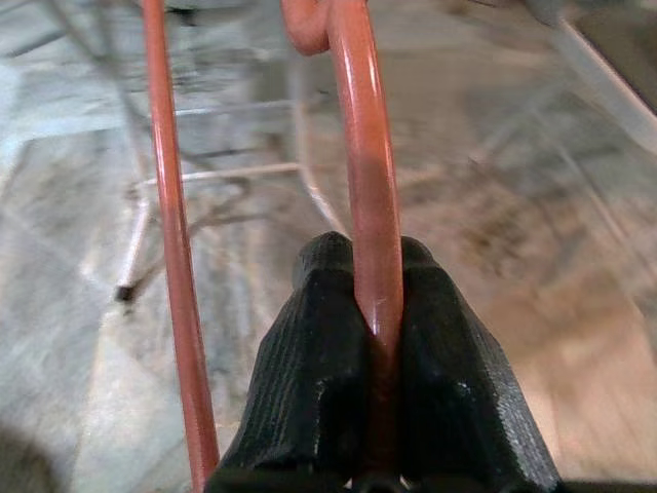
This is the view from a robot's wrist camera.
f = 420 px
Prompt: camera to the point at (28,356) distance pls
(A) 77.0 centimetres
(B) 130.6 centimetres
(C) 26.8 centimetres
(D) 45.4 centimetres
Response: (A)

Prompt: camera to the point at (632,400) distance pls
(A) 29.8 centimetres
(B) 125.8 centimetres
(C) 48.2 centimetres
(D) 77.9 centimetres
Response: (D)

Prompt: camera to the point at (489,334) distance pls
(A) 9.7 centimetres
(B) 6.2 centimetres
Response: (B)

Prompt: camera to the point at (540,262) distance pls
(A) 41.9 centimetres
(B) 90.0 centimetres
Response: (B)

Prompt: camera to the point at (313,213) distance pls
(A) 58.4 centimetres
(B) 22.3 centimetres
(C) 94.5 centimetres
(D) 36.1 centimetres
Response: (C)

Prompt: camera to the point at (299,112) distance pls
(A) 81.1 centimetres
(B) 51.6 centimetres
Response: (A)

